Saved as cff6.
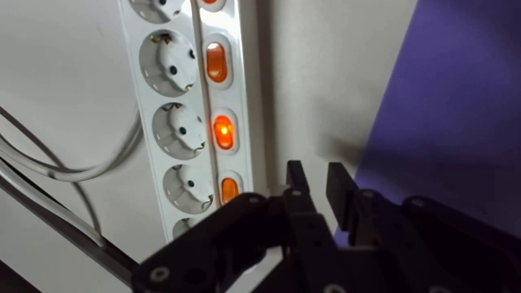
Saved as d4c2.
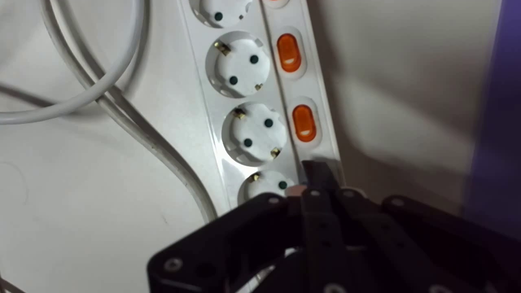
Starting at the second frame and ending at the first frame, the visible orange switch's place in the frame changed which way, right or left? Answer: left
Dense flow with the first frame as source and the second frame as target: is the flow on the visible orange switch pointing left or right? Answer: right
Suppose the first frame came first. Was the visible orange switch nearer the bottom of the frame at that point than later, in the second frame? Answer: no
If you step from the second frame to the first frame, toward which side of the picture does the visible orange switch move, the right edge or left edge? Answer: left edge
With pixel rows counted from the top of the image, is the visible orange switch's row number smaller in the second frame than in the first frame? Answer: no
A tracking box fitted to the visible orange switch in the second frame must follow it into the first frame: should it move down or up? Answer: up
